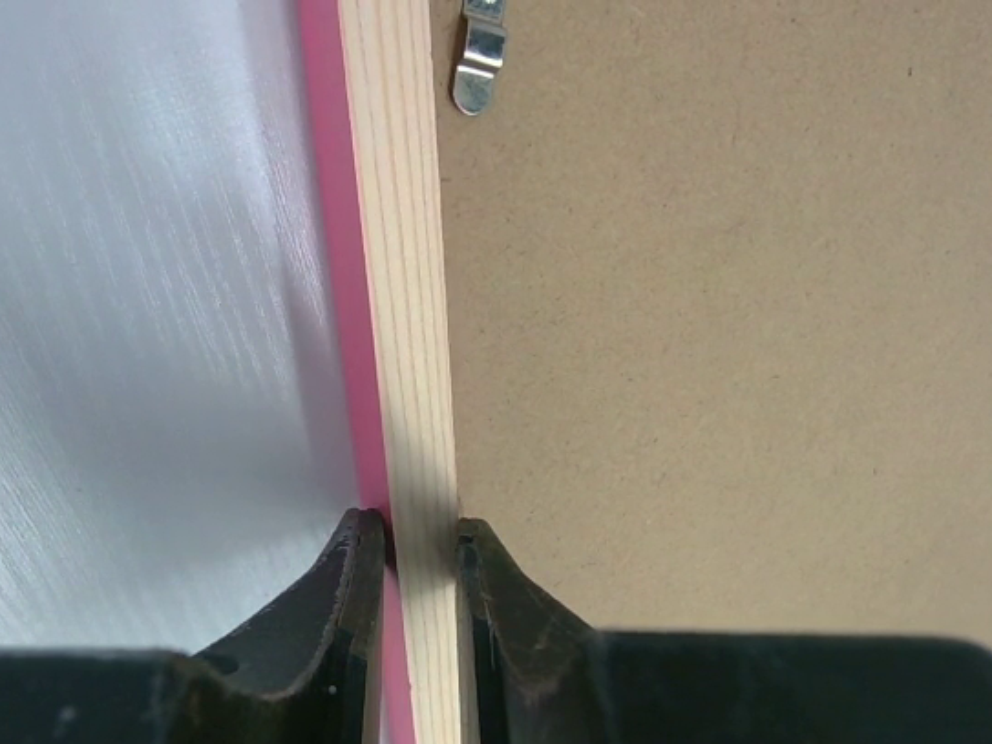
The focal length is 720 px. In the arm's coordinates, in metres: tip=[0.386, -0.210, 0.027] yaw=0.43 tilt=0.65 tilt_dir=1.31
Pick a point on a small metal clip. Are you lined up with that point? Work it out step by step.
Small metal clip: at (479, 55)
Where the gripper would land if it went straight down: (418, 530)
Offset right in the image ~ 0.012 m
Offset up in the image ~ 0.088 m
Image right, in the arm's axes = (cos(yaw), sin(yaw)) = (cos(0.43), sin(0.43)) = (0.909, 0.417)
Image up, in the arm's axes = (-sin(yaw), cos(yaw)) = (-0.417, 0.909)
Move = offset right * image right + offset up * image up = 0.012 * (0.909, 0.417) + 0.088 * (-0.417, 0.909) = (-0.026, 0.085) m
Goal = tip + move = (0.386, -0.210) + (-0.026, 0.085) = (0.360, -0.125) m
Length of the move = sqrt((-0.026)**2 + 0.085**2) = 0.089 m
Lined up (within 0.02 m)? 0.089 >= 0.02, so no
